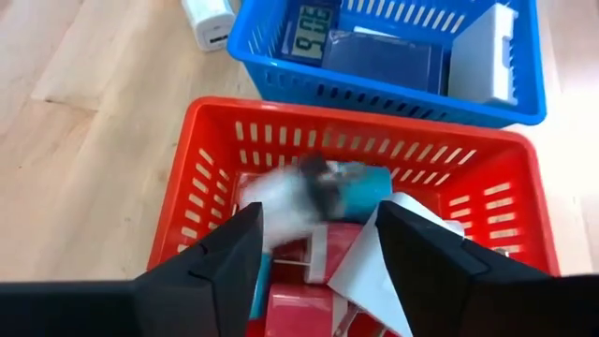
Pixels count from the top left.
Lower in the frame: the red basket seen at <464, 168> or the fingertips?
the fingertips
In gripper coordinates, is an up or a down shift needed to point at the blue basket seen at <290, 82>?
up
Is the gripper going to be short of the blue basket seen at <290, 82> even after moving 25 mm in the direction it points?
yes
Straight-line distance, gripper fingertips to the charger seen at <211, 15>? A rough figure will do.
15 cm
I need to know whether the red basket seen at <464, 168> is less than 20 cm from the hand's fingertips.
yes
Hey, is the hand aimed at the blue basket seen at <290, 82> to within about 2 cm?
no
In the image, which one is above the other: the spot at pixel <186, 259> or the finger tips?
the finger tips
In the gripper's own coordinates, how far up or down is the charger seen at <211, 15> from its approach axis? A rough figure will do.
up by 8 cm
